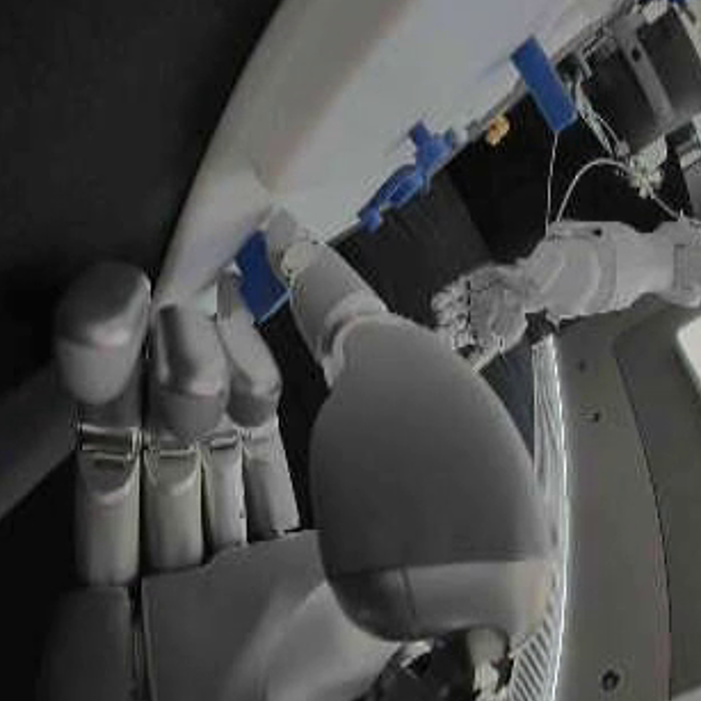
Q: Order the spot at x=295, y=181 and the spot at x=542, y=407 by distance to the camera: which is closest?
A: The spot at x=295, y=181
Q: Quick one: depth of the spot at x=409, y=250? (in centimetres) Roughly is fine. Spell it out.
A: One hundred fifty-six centimetres
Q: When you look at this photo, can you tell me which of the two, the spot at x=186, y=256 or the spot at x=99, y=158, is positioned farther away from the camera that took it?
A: The spot at x=186, y=256
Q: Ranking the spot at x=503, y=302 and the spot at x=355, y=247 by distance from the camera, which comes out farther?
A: The spot at x=355, y=247
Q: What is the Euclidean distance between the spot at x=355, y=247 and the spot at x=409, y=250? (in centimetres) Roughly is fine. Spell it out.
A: Forty-seven centimetres
